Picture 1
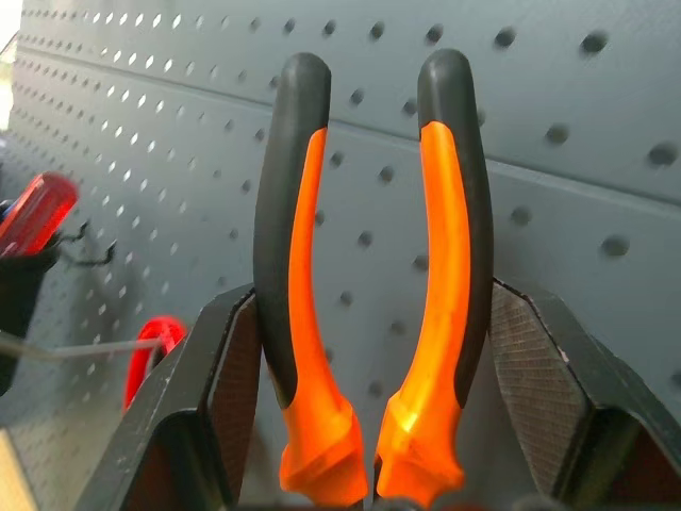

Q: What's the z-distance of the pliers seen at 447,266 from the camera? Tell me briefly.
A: 0.083 m or so.
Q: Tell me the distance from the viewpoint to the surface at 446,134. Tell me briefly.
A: 0.084 m, roughly.
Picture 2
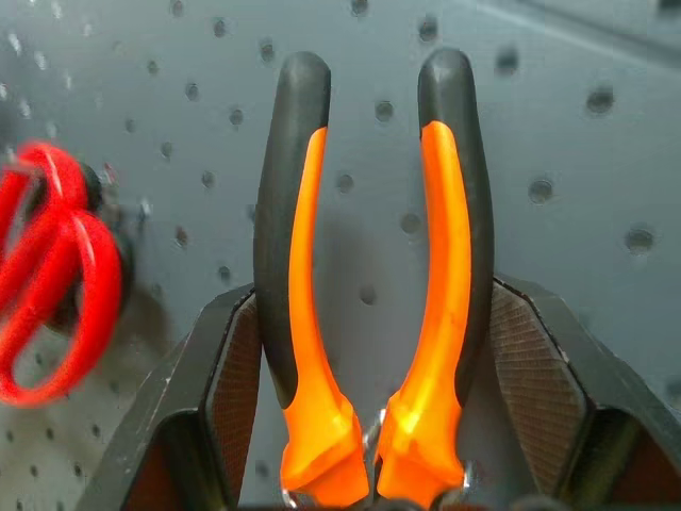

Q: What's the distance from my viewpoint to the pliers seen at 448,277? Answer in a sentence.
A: I'd estimate 0.084 m.
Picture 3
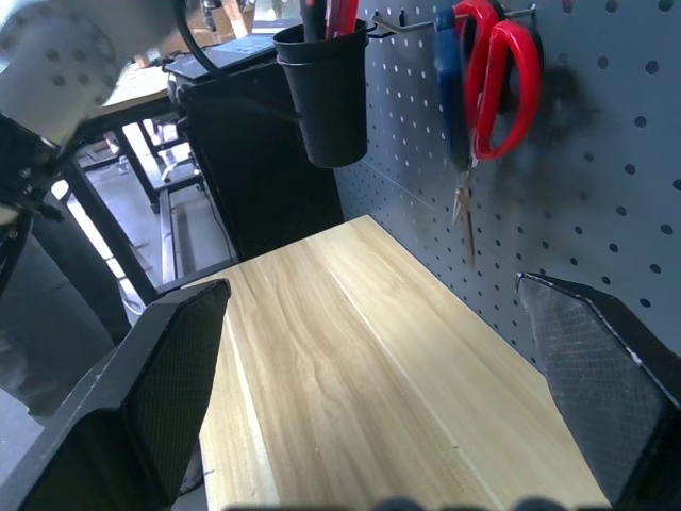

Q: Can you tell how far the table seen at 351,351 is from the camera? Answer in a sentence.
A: It's about 0.405 m away.
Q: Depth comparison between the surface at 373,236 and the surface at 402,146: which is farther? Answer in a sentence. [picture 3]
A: The farther one is the surface at 373,236.
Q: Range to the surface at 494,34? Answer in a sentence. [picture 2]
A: I'd estimate 0.104 m.
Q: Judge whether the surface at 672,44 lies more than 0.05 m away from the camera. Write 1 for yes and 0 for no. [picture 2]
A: 1
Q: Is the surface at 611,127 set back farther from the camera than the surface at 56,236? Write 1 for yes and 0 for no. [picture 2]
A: 0
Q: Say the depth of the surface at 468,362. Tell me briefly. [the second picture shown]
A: Depth: 0.085 m.
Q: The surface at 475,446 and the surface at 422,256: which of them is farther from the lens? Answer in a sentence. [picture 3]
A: I'd go with the surface at 422,256.
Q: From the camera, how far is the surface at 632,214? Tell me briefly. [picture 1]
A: Roughly 0.107 m from the viewpoint.
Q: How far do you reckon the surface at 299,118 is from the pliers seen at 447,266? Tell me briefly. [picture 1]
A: Roughly 0.042 m in a straight line.
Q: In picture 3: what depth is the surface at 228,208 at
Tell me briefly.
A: About 0.840 m.
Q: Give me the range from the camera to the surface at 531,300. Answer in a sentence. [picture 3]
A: Its depth is about 0.099 m.
